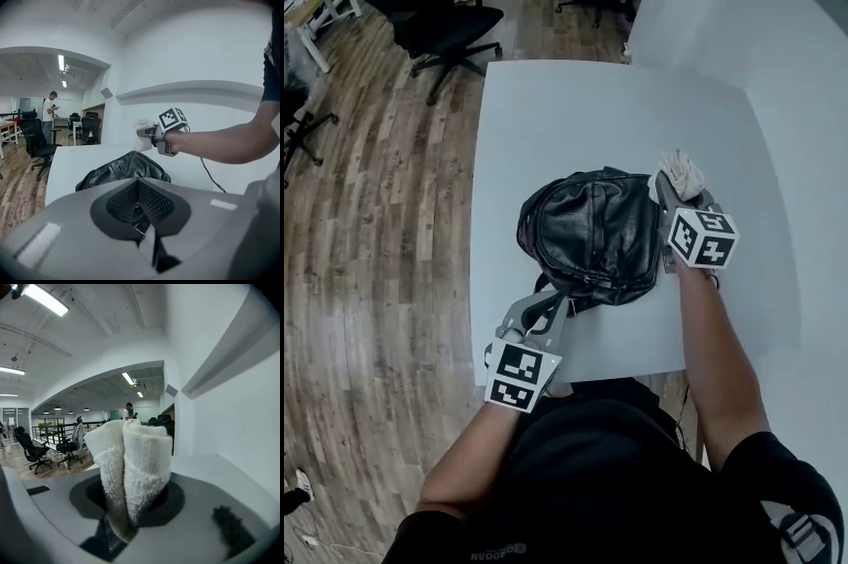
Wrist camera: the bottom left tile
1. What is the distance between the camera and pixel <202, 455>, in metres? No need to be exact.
0.6 metres.
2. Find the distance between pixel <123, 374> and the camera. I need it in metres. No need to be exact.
3.0 metres.
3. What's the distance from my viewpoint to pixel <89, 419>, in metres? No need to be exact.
4.7 metres.
